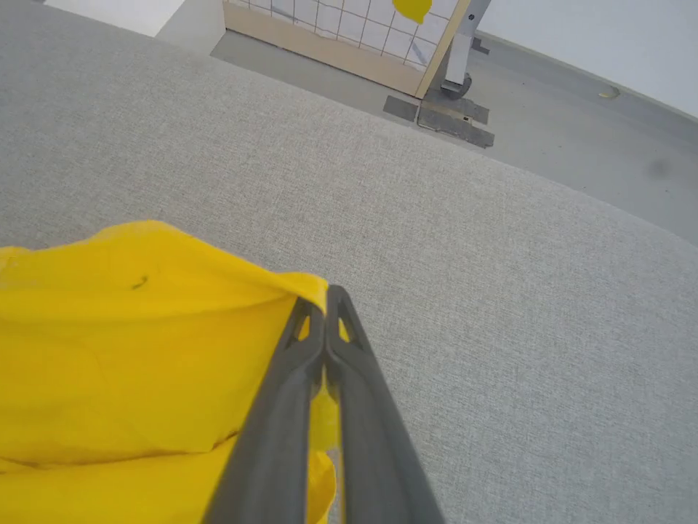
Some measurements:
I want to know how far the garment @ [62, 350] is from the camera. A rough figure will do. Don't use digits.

one hundred sixty millimetres

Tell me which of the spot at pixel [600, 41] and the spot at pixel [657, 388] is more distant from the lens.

the spot at pixel [600, 41]

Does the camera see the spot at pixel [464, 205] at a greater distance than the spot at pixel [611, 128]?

no

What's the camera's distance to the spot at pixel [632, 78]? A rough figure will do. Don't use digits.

eight hundred forty millimetres

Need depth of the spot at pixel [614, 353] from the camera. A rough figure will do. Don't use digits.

two hundred seventy-three millimetres

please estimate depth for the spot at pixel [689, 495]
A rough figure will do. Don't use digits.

two hundred fifty-four millimetres

